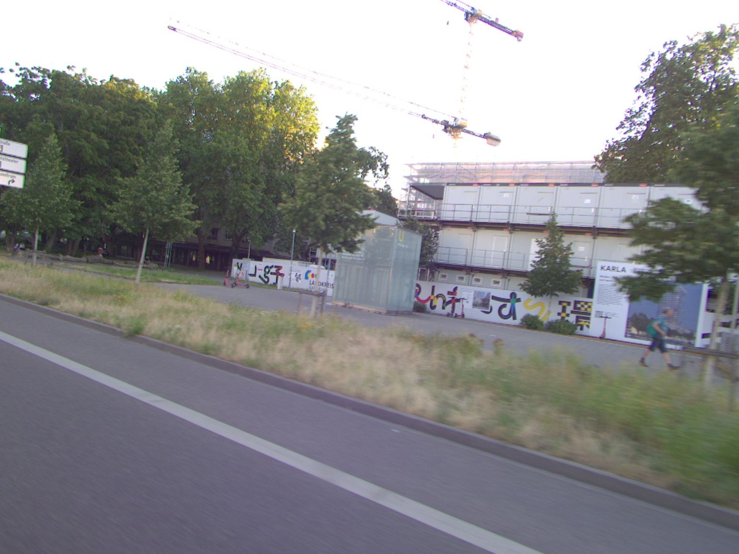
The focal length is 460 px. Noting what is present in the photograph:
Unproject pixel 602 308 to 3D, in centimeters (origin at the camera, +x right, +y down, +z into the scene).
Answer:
(1279, 167, 2511)

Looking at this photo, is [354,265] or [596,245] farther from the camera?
[596,245]

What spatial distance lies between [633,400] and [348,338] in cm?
539

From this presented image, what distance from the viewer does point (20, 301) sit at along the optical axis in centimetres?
1144

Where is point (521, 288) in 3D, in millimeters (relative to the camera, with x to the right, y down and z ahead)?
(8489, 637, 25614)

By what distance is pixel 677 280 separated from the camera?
754 centimetres

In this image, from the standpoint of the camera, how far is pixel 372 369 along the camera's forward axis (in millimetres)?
7132

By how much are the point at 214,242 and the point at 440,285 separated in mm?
55569

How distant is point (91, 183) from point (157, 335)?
35584 millimetres

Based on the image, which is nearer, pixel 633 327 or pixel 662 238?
pixel 662 238

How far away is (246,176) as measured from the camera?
50364 mm

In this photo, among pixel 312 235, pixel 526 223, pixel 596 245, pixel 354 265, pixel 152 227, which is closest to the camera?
pixel 312 235

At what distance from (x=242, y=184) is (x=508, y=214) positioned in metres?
30.4

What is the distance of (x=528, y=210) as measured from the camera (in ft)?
96.0

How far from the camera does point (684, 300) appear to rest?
911 inches

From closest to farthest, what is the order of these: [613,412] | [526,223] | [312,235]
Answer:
[613,412]
[312,235]
[526,223]

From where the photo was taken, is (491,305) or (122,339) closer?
(122,339)

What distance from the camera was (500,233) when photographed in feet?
98.7

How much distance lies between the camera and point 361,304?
22894 mm

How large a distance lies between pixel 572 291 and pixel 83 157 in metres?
37.2

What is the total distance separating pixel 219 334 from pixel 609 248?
24858mm

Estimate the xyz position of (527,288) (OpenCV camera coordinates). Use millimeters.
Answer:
(9998, 709, 28878)

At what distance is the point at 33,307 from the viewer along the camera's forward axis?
10.8 m
